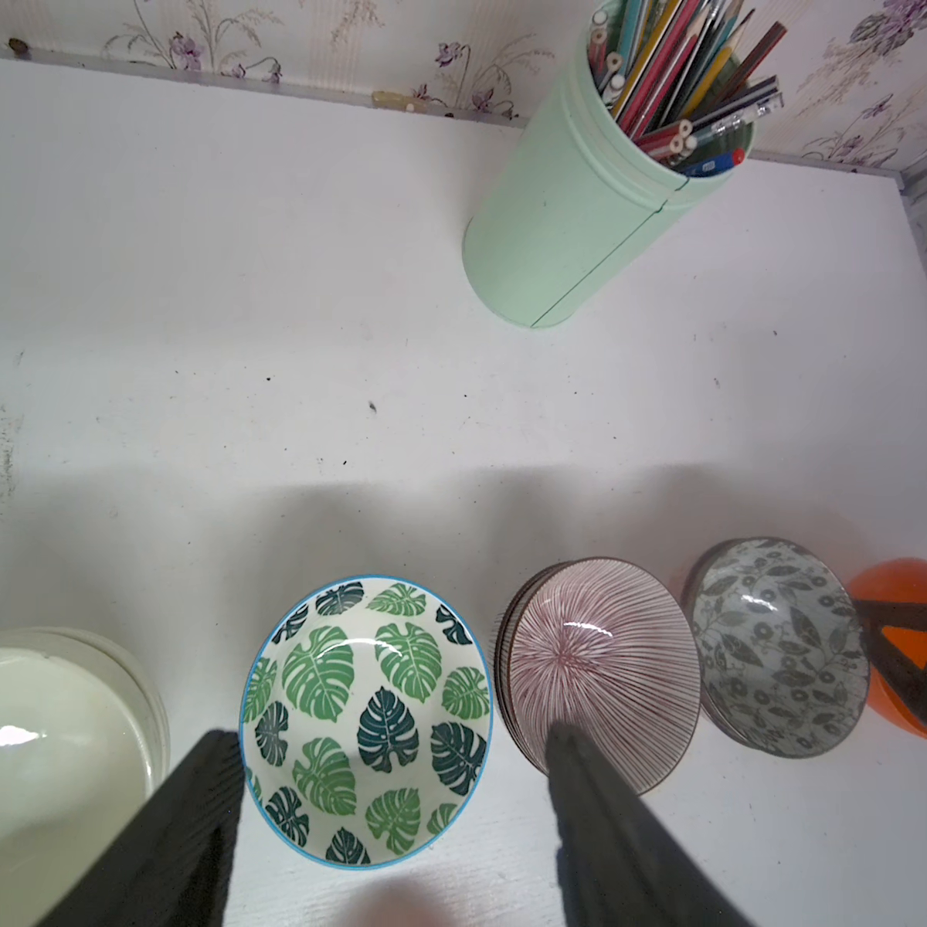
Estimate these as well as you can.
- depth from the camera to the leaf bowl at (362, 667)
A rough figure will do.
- around 12 in
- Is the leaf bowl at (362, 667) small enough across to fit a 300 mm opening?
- yep
